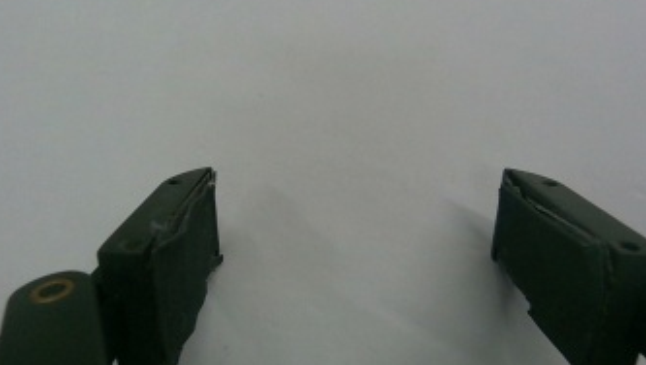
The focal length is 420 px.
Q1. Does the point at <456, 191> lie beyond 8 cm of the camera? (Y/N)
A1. Y.

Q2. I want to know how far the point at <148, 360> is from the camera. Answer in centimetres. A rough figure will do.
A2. 6 cm.

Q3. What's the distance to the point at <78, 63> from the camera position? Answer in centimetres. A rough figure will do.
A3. 14 cm.

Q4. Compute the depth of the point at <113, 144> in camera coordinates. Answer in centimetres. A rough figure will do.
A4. 12 cm.

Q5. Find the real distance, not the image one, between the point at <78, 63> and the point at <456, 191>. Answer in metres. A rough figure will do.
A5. 0.13 m.

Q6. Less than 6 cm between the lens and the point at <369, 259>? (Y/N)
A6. N.

